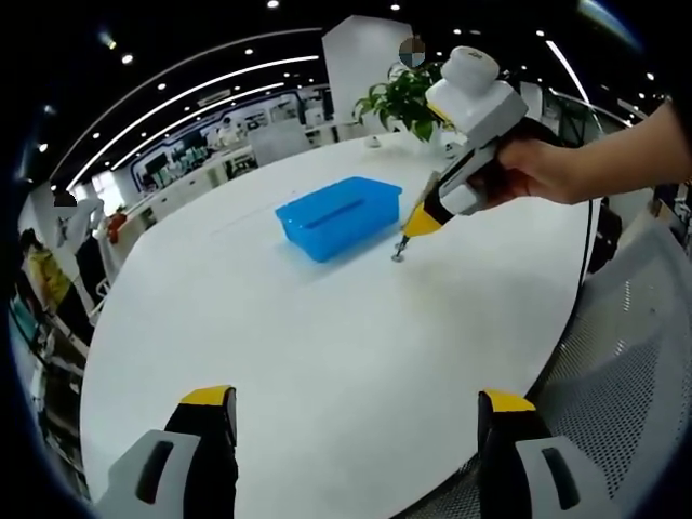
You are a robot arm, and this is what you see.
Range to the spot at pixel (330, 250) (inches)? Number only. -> 11.6
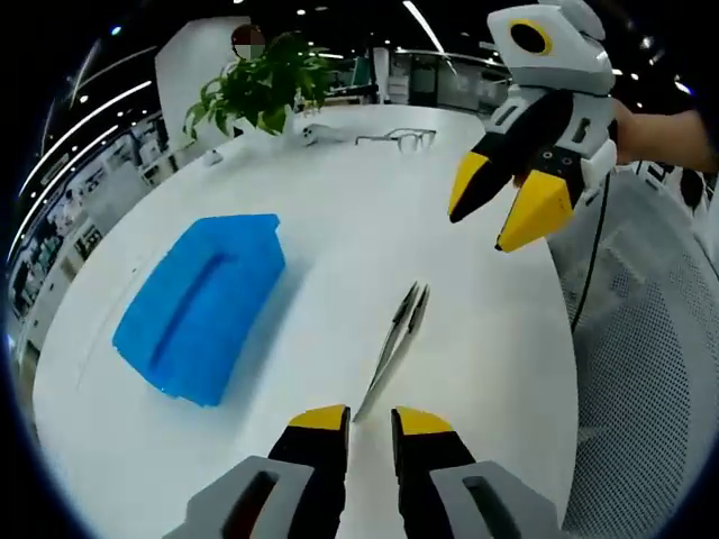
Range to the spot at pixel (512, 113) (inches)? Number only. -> 4.0
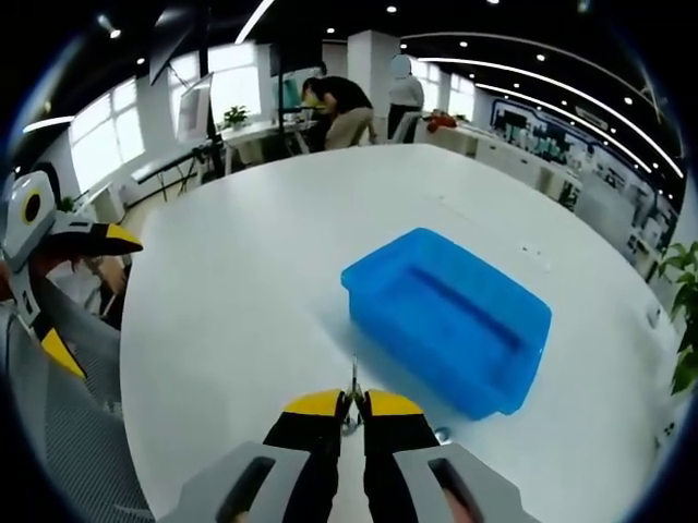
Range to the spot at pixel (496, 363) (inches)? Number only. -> 6.8
